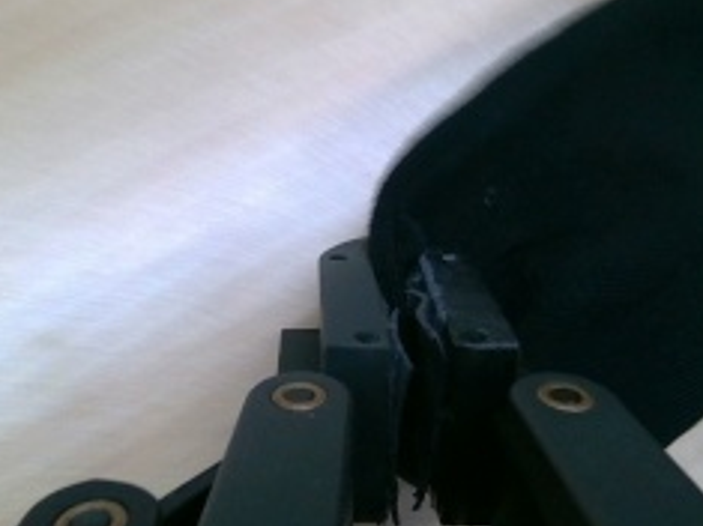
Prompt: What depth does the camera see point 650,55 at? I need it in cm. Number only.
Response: 13.7

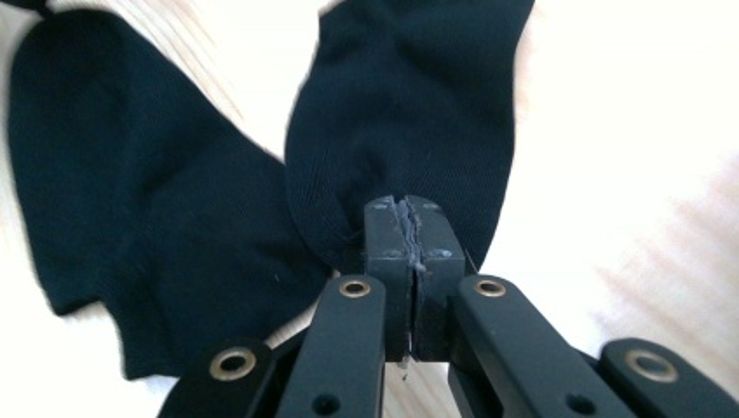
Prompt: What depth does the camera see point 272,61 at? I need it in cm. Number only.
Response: 16.9

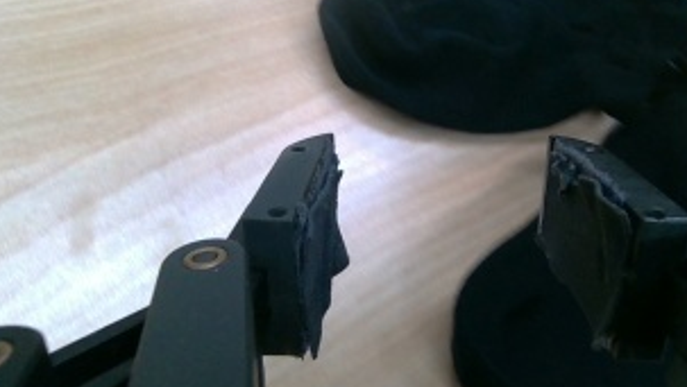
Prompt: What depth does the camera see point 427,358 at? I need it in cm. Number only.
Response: 14.7

